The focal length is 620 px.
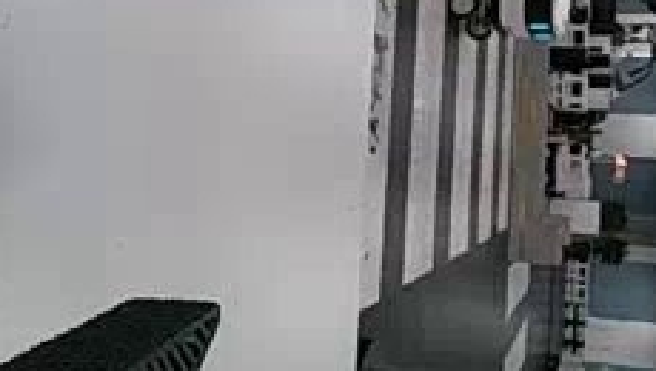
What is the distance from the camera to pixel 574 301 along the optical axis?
12145mm

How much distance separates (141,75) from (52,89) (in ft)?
0.175

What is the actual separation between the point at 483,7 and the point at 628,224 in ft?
30.266

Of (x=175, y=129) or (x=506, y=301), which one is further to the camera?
(x=506, y=301)

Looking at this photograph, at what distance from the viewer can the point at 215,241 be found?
405mm

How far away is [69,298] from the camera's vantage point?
0.309m

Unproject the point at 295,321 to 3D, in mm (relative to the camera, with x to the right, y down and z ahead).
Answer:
(-23, 104, 508)

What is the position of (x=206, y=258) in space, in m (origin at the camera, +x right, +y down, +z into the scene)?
(-0.070, 0.043, 0.399)

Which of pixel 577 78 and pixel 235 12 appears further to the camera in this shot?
pixel 577 78

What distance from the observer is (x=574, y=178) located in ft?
29.466

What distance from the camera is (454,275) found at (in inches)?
167.95

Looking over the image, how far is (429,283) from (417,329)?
0.928 ft

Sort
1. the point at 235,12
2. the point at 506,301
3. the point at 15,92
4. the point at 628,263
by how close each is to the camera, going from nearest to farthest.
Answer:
the point at 15,92 → the point at 235,12 → the point at 506,301 → the point at 628,263

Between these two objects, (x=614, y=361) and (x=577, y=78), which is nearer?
(x=577, y=78)

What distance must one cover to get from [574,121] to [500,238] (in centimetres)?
450.1

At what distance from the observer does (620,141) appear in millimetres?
11206

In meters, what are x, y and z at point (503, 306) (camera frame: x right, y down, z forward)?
(1.817, 1.262, 6.357)

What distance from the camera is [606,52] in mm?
8768

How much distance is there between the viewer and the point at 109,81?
0.317m

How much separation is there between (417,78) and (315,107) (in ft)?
9.127

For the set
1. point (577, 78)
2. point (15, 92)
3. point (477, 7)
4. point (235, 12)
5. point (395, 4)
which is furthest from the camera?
point (577, 78)

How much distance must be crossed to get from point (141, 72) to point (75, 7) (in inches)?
1.94

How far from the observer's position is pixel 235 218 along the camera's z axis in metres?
0.423
